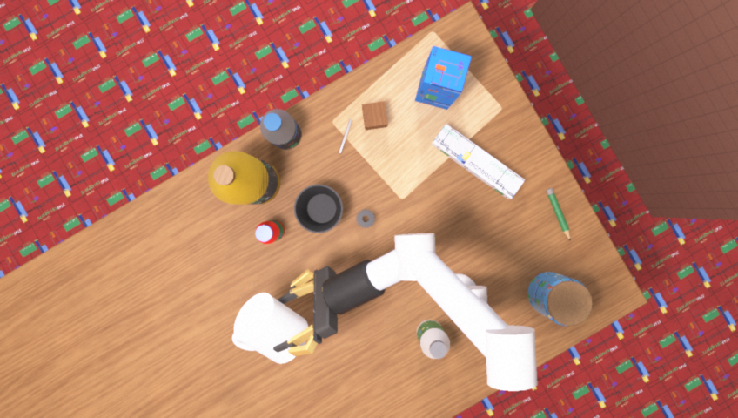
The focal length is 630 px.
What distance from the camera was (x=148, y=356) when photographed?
126.5cm

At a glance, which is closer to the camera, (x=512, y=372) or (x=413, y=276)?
(x=512, y=372)

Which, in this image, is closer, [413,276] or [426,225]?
[413,276]

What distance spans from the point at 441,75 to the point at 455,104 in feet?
0.673

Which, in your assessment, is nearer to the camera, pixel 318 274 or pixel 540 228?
pixel 318 274

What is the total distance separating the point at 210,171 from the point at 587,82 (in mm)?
1221

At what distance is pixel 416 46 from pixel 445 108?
0.455 ft

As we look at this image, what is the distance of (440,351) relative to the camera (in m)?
1.112

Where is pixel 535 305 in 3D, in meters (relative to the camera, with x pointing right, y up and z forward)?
(0.323, -0.186, 1.213)

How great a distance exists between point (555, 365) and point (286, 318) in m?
1.203

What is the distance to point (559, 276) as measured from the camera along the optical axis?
1.181 metres

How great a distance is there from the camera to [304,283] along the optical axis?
3.316 feet

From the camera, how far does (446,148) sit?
48.28 inches

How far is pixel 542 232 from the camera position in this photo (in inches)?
49.84

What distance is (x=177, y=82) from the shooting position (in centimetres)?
189.0

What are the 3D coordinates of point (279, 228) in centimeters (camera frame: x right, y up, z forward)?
(-17.1, -3.8, 120.0)

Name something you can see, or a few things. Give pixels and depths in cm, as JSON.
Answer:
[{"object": "marker", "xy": [558, 212], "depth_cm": 125.2}, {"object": "bottle", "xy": [280, 129], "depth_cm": 109.7}, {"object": "gear", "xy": [368, 222], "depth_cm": 124.1}]

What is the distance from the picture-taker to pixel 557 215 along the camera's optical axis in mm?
1255
